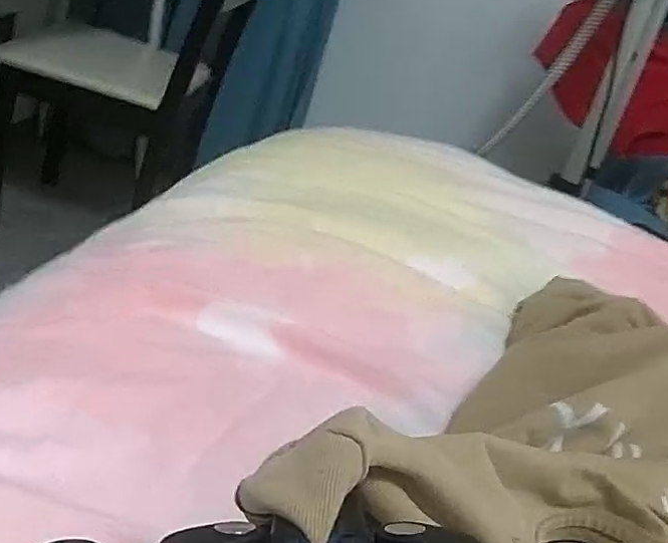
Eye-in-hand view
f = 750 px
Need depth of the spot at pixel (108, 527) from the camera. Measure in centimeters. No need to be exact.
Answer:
28
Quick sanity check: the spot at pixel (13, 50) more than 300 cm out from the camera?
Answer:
No
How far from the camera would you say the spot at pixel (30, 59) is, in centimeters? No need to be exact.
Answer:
141
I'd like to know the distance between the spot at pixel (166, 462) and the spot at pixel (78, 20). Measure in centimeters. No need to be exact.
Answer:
182
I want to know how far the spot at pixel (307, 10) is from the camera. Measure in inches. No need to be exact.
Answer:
71
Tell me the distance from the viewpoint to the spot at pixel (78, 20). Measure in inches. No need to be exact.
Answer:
74
